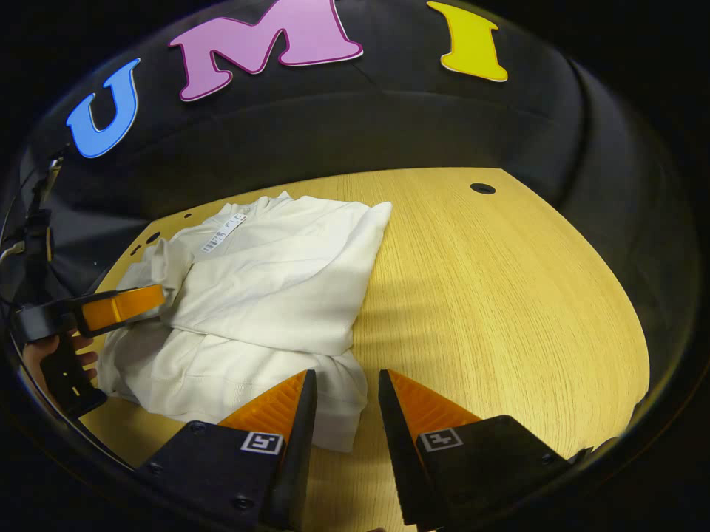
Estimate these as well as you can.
From the viewpoint of this photo, the garment at x=268, y=295 is 21.7 centimeters away.
The 3D distance between the surface at x=273, y=132 and the garment at x=268, y=295 comes to 41.9 centimeters.
In the real scene, the surface at x=434, y=437 and the surface at x=330, y=404 are separated by 11.4 centimeters, point to point.
The distance from the camera to the surface at x=397, y=222 is 36.4 centimeters.
The surface at x=273, y=132 lies at roughly 41.3 centimeters from the camera.
Seen from the camera, the surface at x=330, y=404 lies at a depth of 15.3 centimeters.
Measured from the camera, the farther of the surface at x=251, y=176 and the surface at x=402, y=404 is the surface at x=251, y=176.
From where the picture was taken, the surface at x=347, y=224 is about 34.1 centimeters away.
